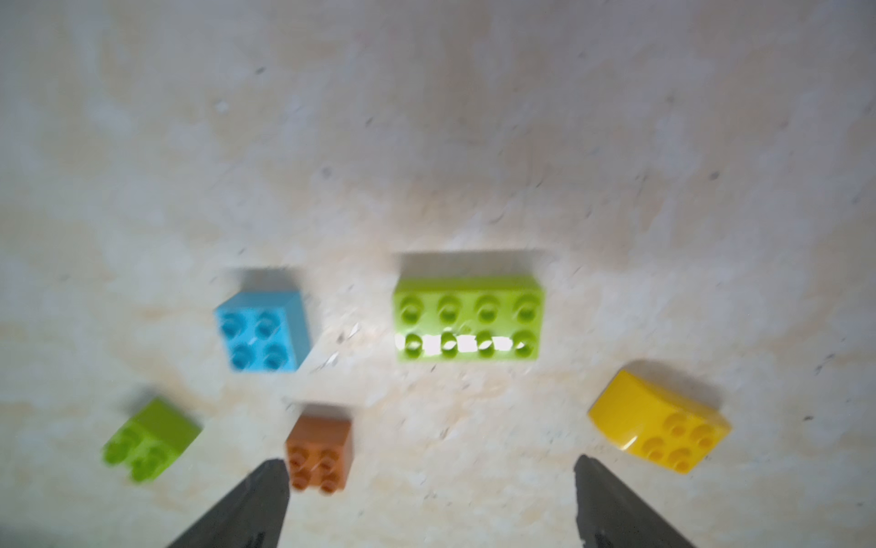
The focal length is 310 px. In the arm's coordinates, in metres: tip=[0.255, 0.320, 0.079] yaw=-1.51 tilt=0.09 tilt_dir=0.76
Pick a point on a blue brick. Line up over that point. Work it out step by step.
Blue brick: pixel (263, 324)
Where the gripper would land: (440, 363)
Offset right in the picture ~ -0.080 m
Offset up in the picture ~ 0.015 m
Picture right, in the arm's axes = (cos(yaw), sin(yaw)) = (cos(-1.51), sin(-1.51)) = (0.061, -0.998)
Picture up, in the arm's axes = (-sin(yaw), cos(yaw)) = (0.998, 0.061)
Move = offset right * picture right + offset up * picture up = -0.080 * (0.061, -0.998) + 0.015 * (0.998, 0.061) = (0.010, 0.081) m
Target = tip + move = (0.255, 0.320) + (0.010, 0.081) = (0.265, 0.401) m
Distance to move = sqrt(0.010**2 + 0.081**2) = 0.082 m
Lined up before moving (within 0.02 m)? 0.082 >= 0.02, so no
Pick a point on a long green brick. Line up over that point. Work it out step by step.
Long green brick: pixel (460, 318)
Where the gripper would land: (440, 363)
Offset right in the picture ~ 0.008 m
Offset up in the picture ~ 0.022 m
Picture right, in the arm's axes = (cos(yaw), sin(yaw)) = (cos(-1.51), sin(-1.51)) = (0.061, -0.998)
Picture up, in the arm's axes = (-sin(yaw), cos(yaw)) = (0.998, 0.061)
Move = offset right * picture right + offset up * picture up = 0.008 * (0.061, -0.998) + 0.022 * (0.998, 0.061) = (0.022, -0.007) m
Target = tip + move = (0.255, 0.320) + (0.022, -0.007) = (0.277, 0.313) m
Distance to move = sqrt(0.022**2 + (-0.007)**2) = 0.023 m
Lined up before moving (within 0.02 m)? 0.023 >= 0.02, so no
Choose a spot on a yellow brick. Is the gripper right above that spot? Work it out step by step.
Yellow brick: pixel (658, 425)
Where the gripper would land: (440, 363)
Offset right in the picture ~ 0.106 m
Offset up in the picture ~ -0.032 m
Picture right, in the arm's axes = (cos(yaw), sin(yaw)) = (cos(-1.51), sin(-1.51)) = (0.061, -0.998)
Picture up, in the arm's axes = (-sin(yaw), cos(yaw)) = (0.998, 0.061)
Move = offset right * picture right + offset up * picture up = 0.106 * (0.061, -0.998) + (-0.032) * (0.998, 0.061) = (-0.025, -0.108) m
Target = tip + move = (0.255, 0.320) + (-0.025, -0.108) = (0.230, 0.212) m
Distance to move = sqrt((-0.025)**2 + (-0.108)**2) = 0.111 m
Lined up (within 0.02 m)? 0.111 >= 0.02, so no
